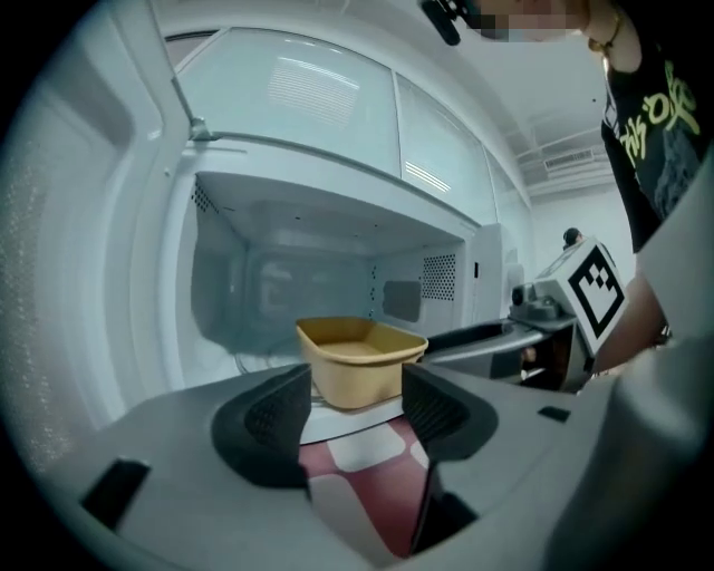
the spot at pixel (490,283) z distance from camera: 196 mm.
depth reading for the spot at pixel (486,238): 200 mm.
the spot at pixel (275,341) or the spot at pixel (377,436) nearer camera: The spot at pixel (377,436).
